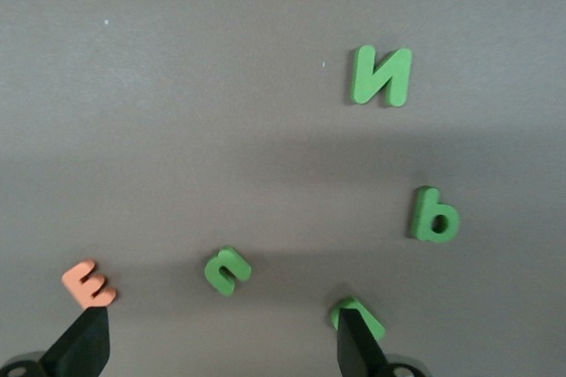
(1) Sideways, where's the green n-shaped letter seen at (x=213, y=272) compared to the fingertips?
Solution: 1.1 centimetres left
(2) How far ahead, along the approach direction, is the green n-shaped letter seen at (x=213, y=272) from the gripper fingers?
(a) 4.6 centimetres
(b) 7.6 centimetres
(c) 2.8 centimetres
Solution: b
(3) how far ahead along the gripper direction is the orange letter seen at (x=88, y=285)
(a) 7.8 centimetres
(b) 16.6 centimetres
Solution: a
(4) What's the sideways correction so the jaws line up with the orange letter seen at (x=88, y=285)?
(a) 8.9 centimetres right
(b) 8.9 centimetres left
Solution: b
